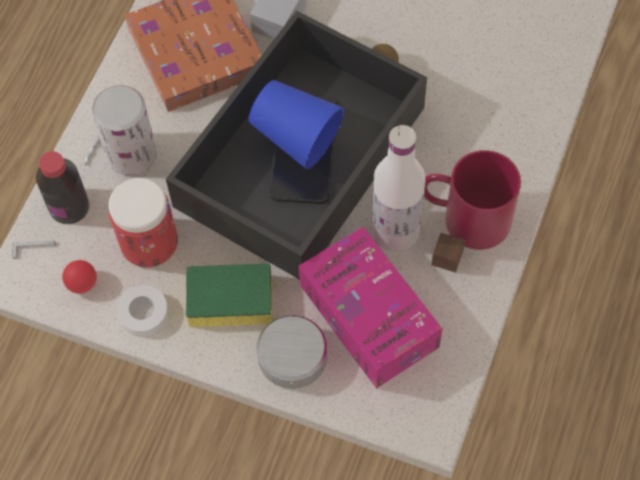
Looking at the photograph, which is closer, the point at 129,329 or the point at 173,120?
the point at 129,329

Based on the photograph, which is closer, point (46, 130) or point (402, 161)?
point (402, 161)

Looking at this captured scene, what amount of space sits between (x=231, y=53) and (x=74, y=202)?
30.0 centimetres

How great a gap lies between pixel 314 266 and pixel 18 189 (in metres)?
1.366

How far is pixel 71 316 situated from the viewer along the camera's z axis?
1658mm

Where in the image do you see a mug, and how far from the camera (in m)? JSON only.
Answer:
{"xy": [482, 190], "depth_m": 1.717}

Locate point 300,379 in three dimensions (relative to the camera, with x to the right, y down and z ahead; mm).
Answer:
(-23, 165, 1582)

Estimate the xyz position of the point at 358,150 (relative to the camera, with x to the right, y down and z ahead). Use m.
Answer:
(0.050, -0.117, 1.752)

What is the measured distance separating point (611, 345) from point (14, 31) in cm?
147.5

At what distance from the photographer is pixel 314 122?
1660 millimetres

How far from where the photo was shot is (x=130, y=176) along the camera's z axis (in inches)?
68.69

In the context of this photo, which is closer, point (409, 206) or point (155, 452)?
point (409, 206)

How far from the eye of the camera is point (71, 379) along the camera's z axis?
8.618 feet

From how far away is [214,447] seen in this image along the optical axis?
8.398 feet

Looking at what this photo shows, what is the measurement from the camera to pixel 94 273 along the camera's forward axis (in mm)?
1651

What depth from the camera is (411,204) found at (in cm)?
158.4

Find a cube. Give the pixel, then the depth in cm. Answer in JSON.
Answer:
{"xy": [448, 252], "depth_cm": 165.1}

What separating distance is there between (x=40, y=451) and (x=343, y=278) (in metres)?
1.167

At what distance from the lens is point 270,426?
2576 millimetres
